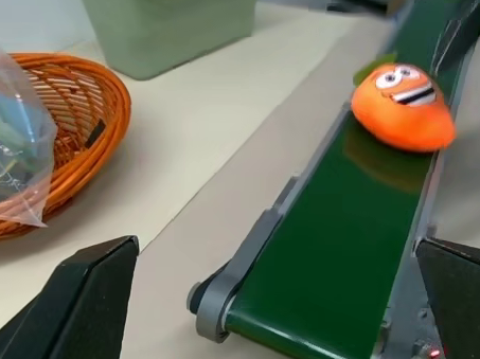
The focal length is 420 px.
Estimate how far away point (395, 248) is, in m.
0.260
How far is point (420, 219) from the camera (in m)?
0.279
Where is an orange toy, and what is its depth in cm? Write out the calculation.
Pixel: (402, 108)
Opposite edges: (369, 74), (442, 147)
Span in pixels = √((442 - 369)² + (147 - 74)²) = 103 px
Physical span ≈ 8.5 cm
Depth = focal length · physical span / span in pixels = 420 · 8.5 / 103 = 34.7 cm
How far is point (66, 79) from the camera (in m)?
0.455
